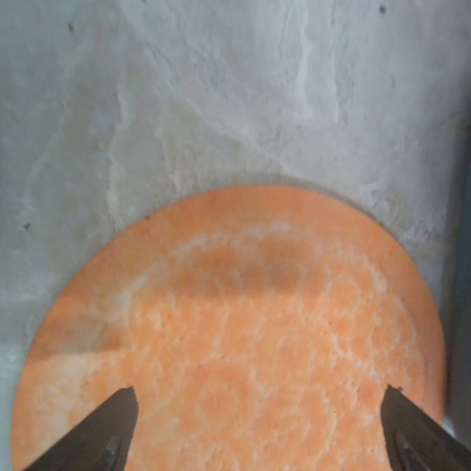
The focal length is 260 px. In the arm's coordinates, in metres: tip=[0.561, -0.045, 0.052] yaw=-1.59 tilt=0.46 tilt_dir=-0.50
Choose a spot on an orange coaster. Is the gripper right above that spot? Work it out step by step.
Orange coaster: at (232, 326)
Spot straight below the gripper: (251, 355)
Gap right in the picture ≈ -0.008 m
Gap up in the picture ≈ 0.014 m
Picture right, in the arm's axes = (cos(yaw), sin(yaw)) = (cos(-1.59), sin(-1.59)) = (-0.019, -1.000)
Picture up, in the arm's axes = (-sin(yaw), cos(yaw)) = (1.000, -0.019)
Move = gap right × picture right + gap up × picture up = -0.008 × (-0.019, -1.000) + 0.014 × (1.000, -0.019) = (0.014, 0.008) m
Goal = tip + move = (0.561, -0.045) + (0.014, 0.008) = (0.575, -0.037) m
Length of the move = √(0.014² + 0.008²) = 0.016 m
Lined up (within 0.02 m)? 0.016 < 0.02, so yes
